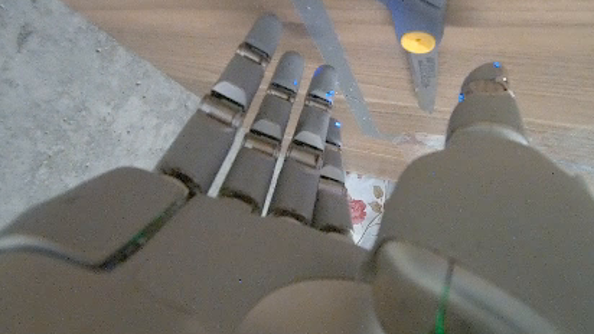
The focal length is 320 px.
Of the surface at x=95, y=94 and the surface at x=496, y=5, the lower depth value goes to the surface at x=496, y=5.
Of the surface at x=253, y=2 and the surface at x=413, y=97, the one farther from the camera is the surface at x=413, y=97.
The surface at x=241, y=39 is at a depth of 23.0 centimeters.
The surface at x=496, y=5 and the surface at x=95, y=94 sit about 32.2 centimeters from each other.
